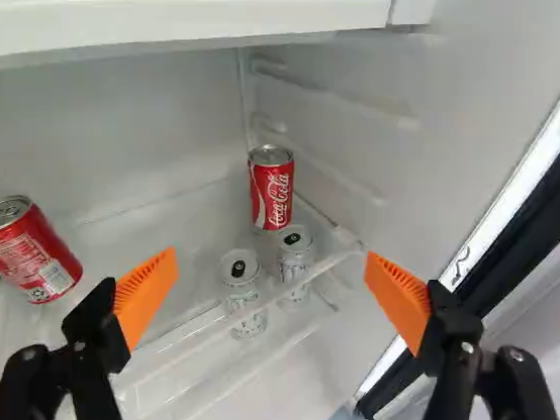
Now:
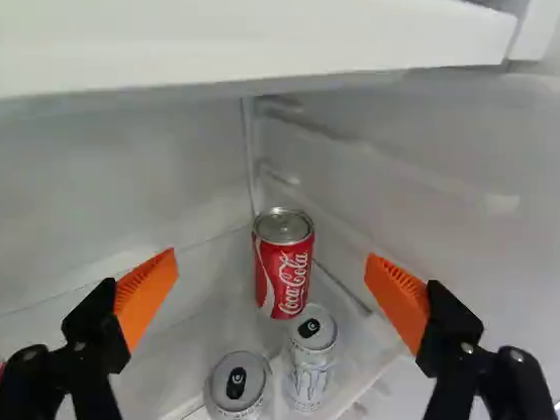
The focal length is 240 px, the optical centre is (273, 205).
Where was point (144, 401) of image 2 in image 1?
[167, 304]
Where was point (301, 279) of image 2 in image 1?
[284, 196]
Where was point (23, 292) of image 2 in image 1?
[71, 216]
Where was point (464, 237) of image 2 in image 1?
[390, 152]
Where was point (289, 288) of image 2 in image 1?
[276, 202]
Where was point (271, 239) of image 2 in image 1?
[262, 163]
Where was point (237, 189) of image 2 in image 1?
[234, 139]
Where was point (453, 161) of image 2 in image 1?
[382, 97]
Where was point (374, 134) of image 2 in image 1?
[336, 83]
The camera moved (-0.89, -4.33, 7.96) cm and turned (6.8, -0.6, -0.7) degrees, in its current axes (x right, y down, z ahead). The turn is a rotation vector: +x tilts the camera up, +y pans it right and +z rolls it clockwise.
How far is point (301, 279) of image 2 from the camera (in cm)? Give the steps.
In image 1: (284, 196)
Lens distortion: small
Corrected for the turn = (284, 196) rotated by (-6.8, 0.6, 0.7) degrees = (286, 225)
Disparity in y = 225 - 279 = -54 px
Pixels from centre = 225 - 205 = 20 px
Depth = (focal length * move down - pixels from centre * move ahead) / disparity = (240 * (-4.33) - 20 * 7.96) / (-54) = (-1039.2 - 159.2) / (-54) = -1198.4 / (-54) = 22.2 cm
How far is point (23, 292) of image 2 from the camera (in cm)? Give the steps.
In image 1: (71, 216)
Lens distortion: too large to triangulate
Depth ~ 25.4 cm
